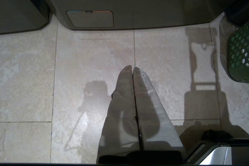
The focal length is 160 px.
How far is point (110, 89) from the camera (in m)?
0.632
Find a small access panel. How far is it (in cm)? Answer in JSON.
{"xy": [89, 18], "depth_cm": 57.8}
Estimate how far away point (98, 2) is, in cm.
50.3
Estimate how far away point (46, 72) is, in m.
0.636
